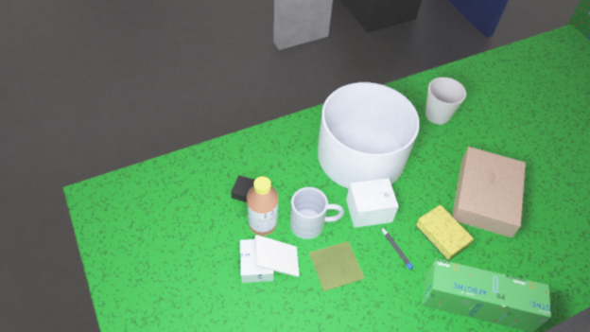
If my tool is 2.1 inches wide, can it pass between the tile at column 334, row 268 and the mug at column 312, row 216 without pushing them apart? no
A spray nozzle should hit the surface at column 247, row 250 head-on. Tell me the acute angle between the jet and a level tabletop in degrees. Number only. 90
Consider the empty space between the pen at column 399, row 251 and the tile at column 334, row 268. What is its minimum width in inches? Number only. 3.0
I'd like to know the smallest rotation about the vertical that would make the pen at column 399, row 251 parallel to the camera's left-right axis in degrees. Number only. 61
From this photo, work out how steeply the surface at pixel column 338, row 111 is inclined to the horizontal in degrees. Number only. 89
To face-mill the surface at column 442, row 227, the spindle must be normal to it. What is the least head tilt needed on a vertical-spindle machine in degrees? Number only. 0
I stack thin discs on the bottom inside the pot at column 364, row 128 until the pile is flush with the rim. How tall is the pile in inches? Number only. 5.1
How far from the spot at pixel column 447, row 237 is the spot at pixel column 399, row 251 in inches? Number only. 4.0
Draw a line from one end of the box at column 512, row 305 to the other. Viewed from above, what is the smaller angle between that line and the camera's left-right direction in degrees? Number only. 14
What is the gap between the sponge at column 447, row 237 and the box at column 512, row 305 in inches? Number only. 1.8
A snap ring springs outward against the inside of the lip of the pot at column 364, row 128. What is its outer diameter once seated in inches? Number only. 7.8
